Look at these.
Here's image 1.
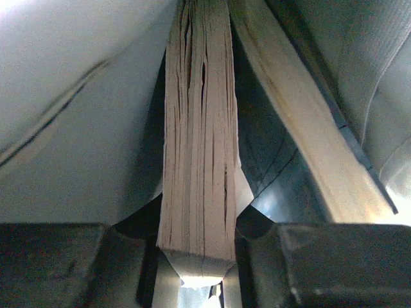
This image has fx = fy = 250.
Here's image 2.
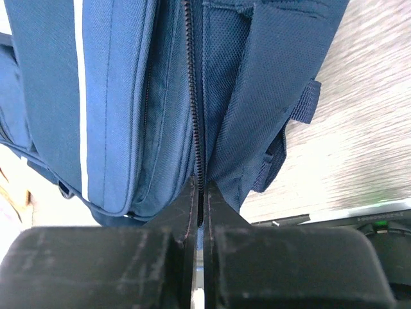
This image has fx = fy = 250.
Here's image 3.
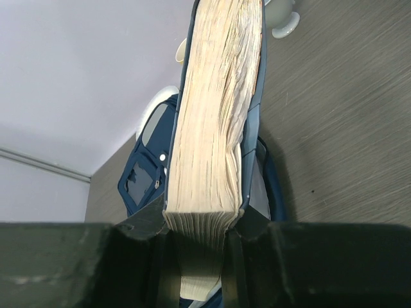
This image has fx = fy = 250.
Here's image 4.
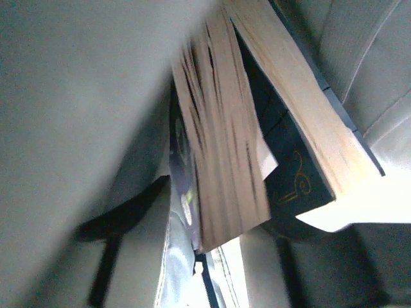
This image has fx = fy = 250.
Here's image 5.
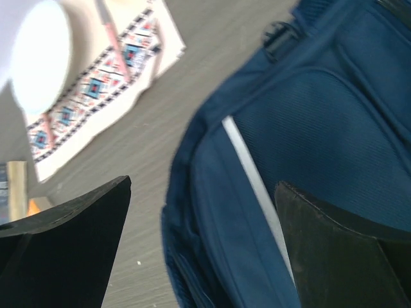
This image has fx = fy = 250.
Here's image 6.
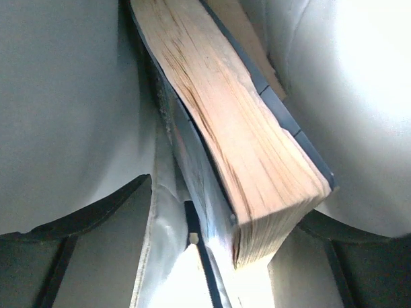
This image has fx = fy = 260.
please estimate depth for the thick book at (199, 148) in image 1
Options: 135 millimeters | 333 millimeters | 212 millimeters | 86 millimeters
86 millimeters
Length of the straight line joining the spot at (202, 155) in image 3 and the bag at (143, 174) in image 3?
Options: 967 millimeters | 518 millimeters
518 millimeters
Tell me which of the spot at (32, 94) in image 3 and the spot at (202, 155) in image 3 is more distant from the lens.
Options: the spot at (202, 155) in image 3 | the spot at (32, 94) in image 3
the spot at (32, 94) in image 3
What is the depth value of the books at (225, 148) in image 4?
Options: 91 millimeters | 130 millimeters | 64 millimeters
91 millimeters
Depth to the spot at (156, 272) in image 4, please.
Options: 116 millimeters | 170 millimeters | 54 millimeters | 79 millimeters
116 millimeters
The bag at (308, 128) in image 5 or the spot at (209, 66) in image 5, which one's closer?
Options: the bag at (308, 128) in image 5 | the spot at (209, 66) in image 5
the bag at (308, 128) in image 5
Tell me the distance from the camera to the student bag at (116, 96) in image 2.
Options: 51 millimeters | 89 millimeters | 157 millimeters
157 millimeters
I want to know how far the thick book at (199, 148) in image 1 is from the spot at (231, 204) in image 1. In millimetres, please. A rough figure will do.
22 millimeters
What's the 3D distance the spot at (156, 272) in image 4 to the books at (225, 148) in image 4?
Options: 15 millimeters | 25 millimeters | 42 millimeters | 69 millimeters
69 millimeters
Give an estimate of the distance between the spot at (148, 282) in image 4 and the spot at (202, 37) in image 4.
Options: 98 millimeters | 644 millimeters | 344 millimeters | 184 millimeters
98 millimeters
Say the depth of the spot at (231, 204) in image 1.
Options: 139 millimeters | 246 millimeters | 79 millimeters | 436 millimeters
79 millimeters
